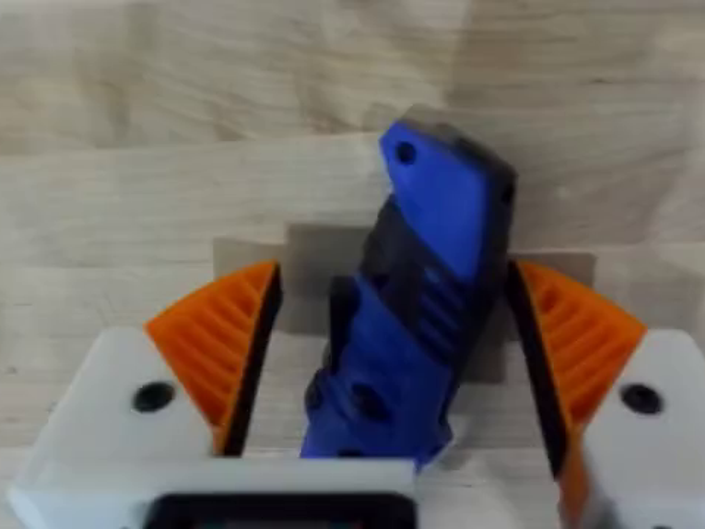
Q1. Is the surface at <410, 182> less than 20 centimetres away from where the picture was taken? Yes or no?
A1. yes

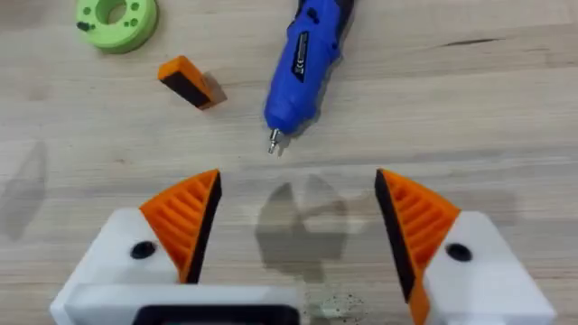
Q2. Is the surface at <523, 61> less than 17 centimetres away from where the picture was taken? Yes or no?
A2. no

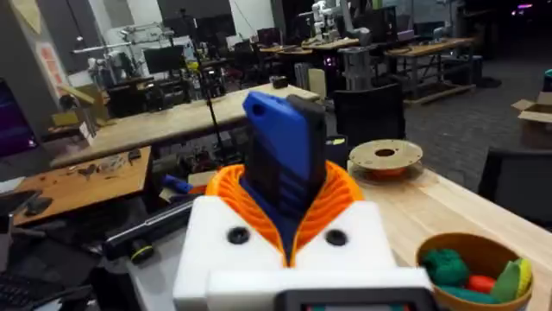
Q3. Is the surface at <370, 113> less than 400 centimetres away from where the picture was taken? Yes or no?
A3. yes

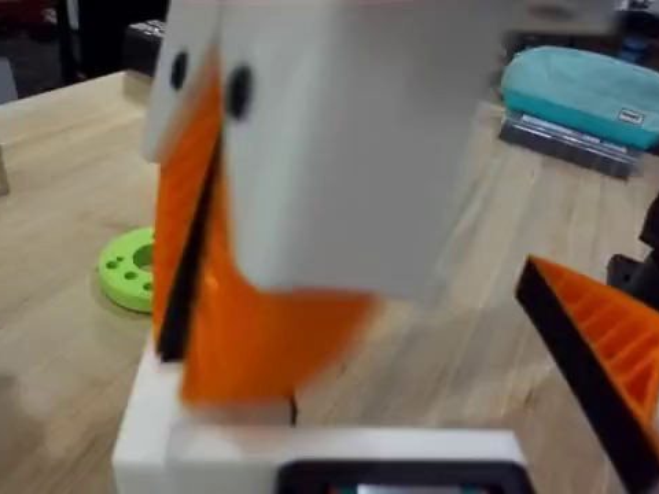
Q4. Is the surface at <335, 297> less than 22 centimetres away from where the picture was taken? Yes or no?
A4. yes

